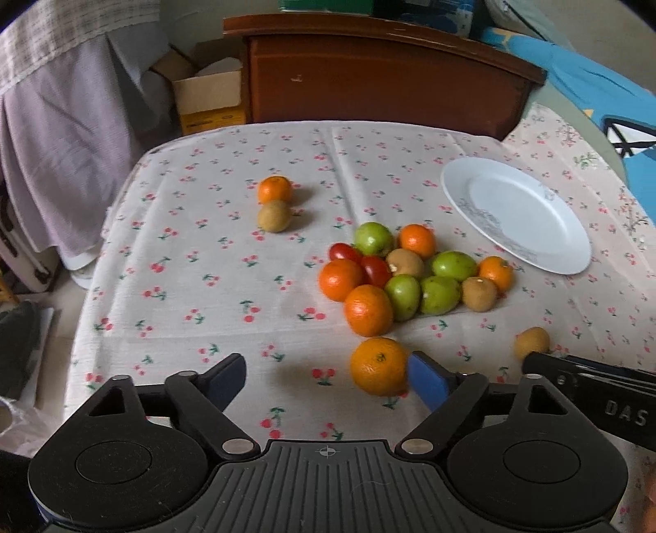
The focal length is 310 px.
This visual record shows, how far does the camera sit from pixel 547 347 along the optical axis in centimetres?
17.4

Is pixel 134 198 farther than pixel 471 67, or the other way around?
pixel 471 67

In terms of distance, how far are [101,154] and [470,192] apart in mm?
577

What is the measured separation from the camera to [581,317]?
21.4cm

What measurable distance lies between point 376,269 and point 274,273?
0.247ft

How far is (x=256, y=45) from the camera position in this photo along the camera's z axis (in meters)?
0.30

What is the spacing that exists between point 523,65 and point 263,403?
0.55 m

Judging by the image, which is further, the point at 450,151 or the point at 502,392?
the point at 450,151

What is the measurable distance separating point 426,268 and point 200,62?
78.2 cm

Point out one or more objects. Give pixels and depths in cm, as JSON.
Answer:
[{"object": "cherry-print cloth", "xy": [205, 287], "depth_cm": 21.2}, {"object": "cardboard box", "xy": [209, 94], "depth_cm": 44.0}, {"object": "dark wooden cabinet", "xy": [369, 78], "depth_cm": 35.6}, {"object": "loose orange", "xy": [379, 365], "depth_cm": 15.7}, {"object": "white plate", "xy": [516, 212], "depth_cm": 30.1}]

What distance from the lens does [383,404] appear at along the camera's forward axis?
0.549 feet

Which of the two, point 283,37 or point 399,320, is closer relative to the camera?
point 399,320

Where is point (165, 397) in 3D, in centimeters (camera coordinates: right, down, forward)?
(-5.0, 3.5, 7.9)

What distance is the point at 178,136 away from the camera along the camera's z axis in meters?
0.51

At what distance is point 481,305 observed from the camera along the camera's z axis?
0.20m

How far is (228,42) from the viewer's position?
0.57 m

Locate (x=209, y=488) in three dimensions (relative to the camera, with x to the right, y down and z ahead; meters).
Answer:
(-0.023, 0.040, 0.046)

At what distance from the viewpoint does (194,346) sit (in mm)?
181
